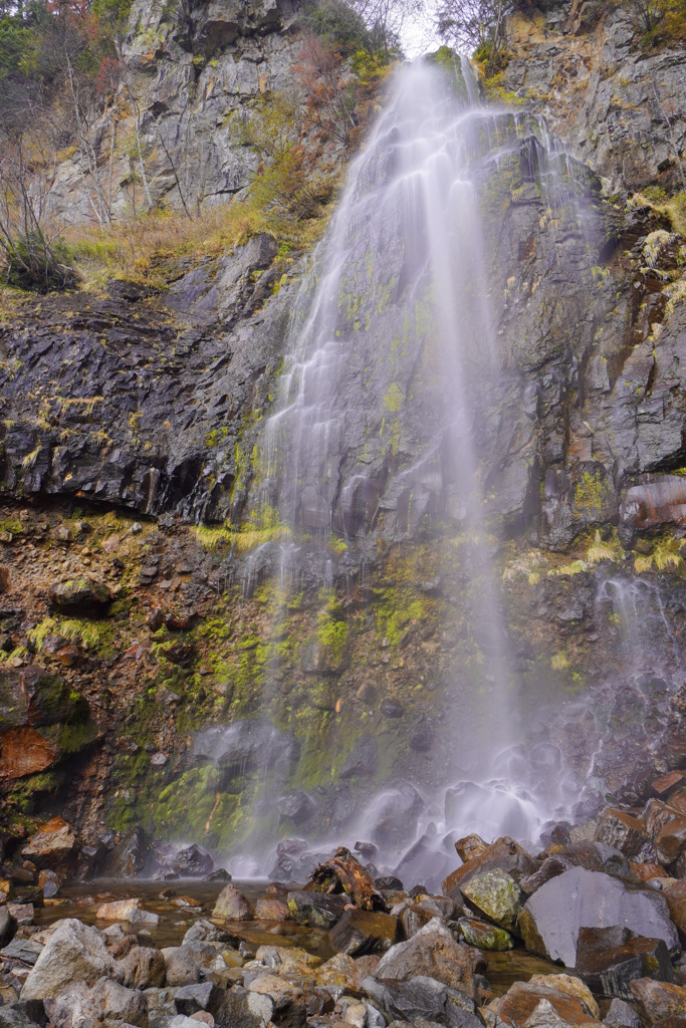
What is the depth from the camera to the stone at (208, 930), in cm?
462.5
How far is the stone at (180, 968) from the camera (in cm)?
371.9
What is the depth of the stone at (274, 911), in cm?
548.4
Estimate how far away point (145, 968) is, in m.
3.551
